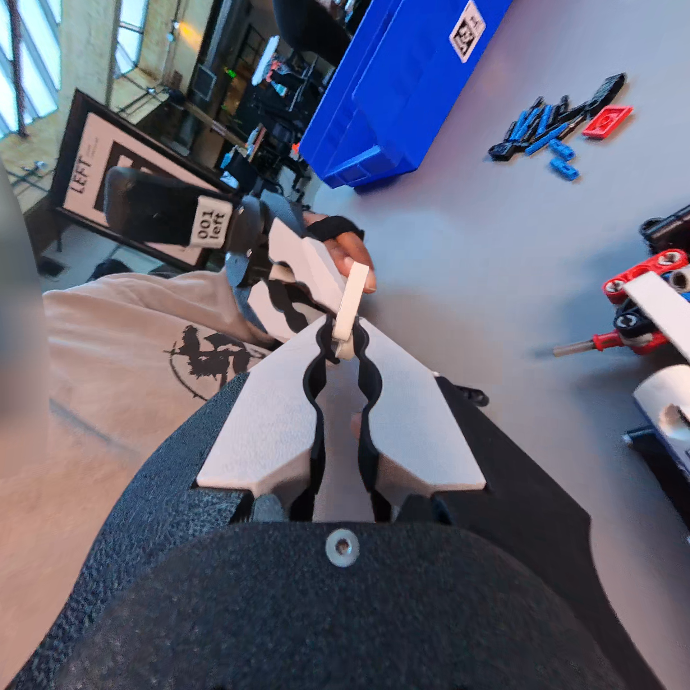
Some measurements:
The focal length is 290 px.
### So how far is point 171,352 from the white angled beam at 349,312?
The estimated distance from the white angled beam at 349,312 to point 171,352 is 11.4 in.

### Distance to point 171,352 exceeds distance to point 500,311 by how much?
Relative to the camera, point 171,352 is deeper than point 500,311 by 6.4 in.

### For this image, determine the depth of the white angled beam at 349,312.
From the viewpoint of this photo, the white angled beam at 349,312 is 5.5 in away.

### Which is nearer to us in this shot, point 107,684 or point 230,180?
Of point 107,684 and point 230,180, the camera is closer to point 107,684.

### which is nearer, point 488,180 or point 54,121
Looking at point 488,180 and point 54,121, what sits nearer the lens is point 488,180.

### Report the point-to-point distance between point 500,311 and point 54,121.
Point 500,311 and point 54,121 are 287.3 in apart.

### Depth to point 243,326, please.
The camera is separated from point 243,326 by 16.9 in.

